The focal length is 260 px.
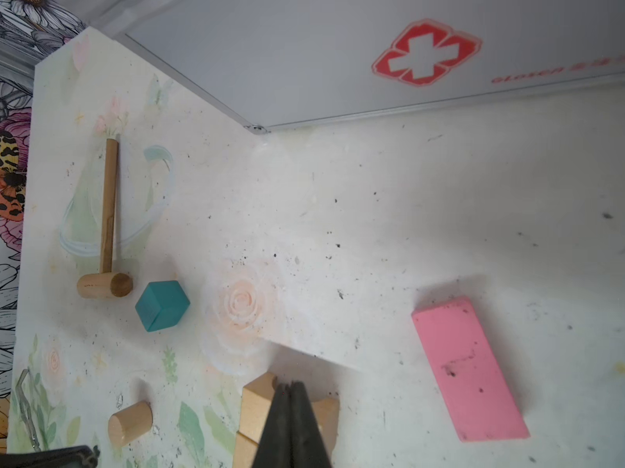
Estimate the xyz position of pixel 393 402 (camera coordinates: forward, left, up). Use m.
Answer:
(0.157, -0.048, -0.095)

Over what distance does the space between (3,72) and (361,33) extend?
70.5 cm

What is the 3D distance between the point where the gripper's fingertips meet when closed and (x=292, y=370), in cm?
10.4

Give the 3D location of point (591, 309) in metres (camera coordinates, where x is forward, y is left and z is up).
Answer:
(0.128, -0.124, -0.032)

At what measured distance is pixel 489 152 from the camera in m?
0.149

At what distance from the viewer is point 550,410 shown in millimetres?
130

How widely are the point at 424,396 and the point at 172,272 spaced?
23.3 centimetres

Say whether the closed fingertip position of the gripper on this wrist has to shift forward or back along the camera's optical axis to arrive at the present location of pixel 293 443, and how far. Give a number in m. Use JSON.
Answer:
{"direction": "back", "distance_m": 0.026}

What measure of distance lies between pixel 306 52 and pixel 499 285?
142mm

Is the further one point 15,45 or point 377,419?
point 15,45

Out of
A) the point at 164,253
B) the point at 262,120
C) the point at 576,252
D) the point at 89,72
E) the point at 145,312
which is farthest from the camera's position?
the point at 89,72

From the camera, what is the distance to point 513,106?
14.7 cm

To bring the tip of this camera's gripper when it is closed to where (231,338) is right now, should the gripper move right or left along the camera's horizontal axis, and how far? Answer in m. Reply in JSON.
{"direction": "left", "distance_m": 0.059}

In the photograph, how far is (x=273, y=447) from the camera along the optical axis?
62 millimetres

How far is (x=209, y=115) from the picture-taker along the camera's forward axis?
245mm

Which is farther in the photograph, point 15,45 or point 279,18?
point 15,45

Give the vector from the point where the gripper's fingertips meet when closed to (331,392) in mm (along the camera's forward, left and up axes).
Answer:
(82, -21, -45)

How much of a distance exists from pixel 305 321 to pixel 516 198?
0.454 feet

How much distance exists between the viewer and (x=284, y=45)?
4.61 inches

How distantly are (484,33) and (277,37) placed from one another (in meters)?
0.078

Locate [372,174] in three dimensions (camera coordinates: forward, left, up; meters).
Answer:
(0.175, -0.037, 0.035)

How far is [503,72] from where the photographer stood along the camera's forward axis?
0.126 meters

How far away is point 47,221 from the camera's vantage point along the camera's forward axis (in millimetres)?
395

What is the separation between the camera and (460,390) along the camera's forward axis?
0.435ft

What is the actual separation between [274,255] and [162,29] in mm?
137

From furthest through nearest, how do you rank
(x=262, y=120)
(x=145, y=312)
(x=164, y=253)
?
1. (x=164, y=253)
2. (x=145, y=312)
3. (x=262, y=120)

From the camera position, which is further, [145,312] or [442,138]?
[145,312]
